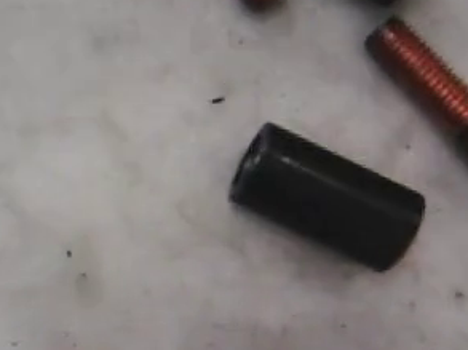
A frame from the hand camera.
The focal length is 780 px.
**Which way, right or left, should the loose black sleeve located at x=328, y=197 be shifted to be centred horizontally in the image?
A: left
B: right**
A

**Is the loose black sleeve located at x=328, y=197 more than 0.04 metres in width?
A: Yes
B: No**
B

